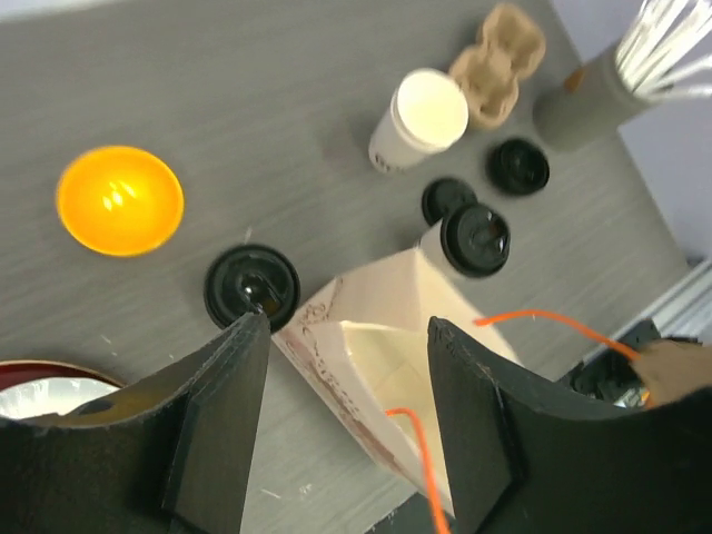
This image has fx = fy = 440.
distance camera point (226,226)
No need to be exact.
Approximately 517 mm.

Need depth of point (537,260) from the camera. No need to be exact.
Roughly 659 mm.

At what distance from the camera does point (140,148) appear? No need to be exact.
Somewhere near 501 mm.

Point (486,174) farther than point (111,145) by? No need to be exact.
About 165 mm further away.

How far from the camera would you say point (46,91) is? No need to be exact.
It's about 480 mm away.

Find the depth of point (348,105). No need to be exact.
I'd estimate 600 mm.

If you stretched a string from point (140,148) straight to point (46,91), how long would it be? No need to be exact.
Close to 114 mm.

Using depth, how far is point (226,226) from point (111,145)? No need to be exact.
Close to 155 mm.

